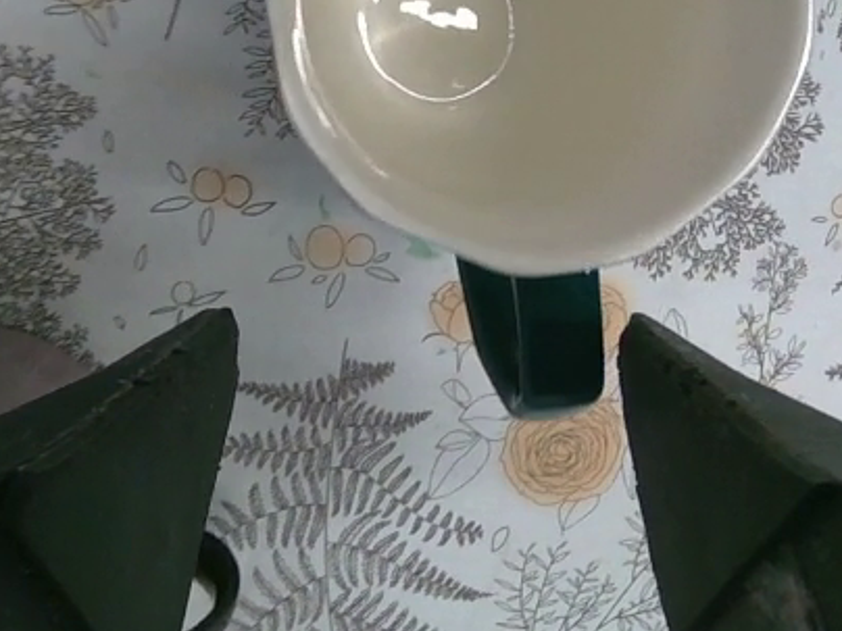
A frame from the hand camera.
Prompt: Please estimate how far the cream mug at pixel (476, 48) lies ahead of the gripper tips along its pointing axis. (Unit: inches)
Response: Around 4.1 inches forward.

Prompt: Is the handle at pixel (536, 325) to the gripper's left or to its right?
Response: Should be right.

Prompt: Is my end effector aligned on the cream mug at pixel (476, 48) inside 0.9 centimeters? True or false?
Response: false

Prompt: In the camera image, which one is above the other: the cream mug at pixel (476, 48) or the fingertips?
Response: In the camera image, the cream mug at pixel (476, 48) is above the fingertips.

